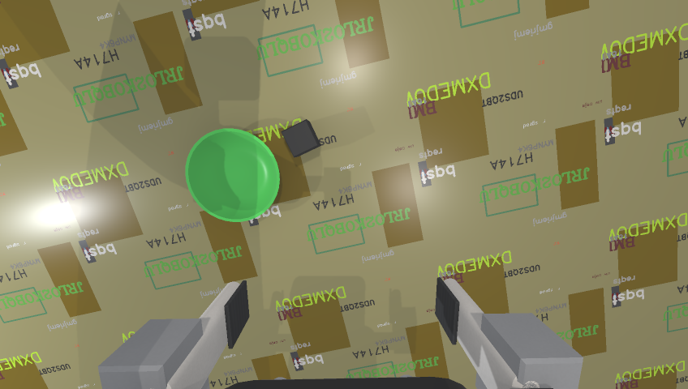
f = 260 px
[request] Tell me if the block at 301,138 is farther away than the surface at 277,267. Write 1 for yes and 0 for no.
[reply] 0
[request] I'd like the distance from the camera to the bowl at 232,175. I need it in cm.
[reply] 28.0
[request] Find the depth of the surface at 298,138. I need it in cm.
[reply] 24.9
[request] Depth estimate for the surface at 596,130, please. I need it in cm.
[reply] 27.5
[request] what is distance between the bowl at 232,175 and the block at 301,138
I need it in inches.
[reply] 3.7
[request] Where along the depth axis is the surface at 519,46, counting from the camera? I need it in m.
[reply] 0.259
